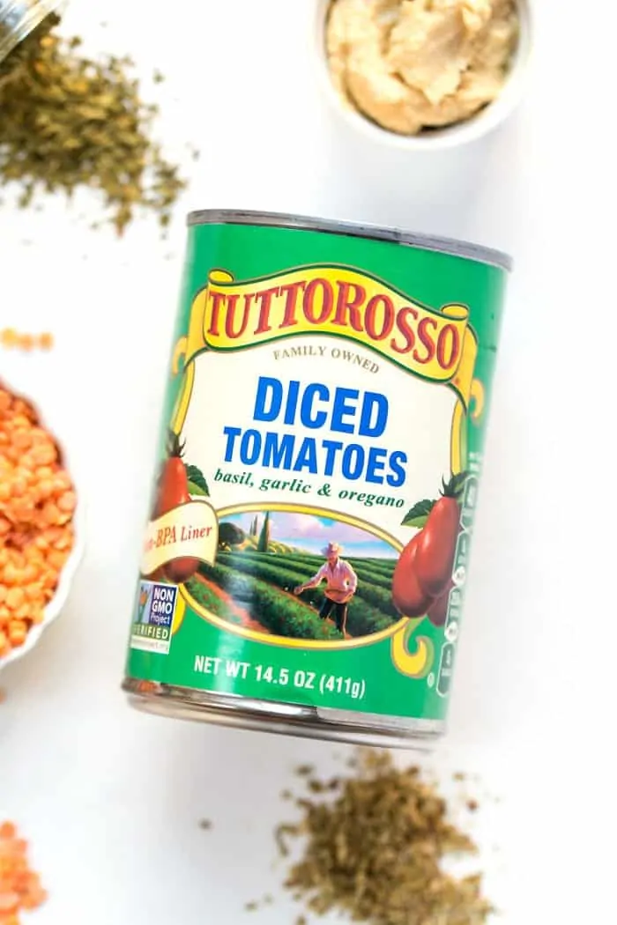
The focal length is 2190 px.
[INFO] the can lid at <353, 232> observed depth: 49 centimeters.
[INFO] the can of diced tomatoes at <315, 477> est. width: 7 centimeters.
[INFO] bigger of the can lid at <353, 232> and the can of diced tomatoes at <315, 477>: The can of diced tomatoes.
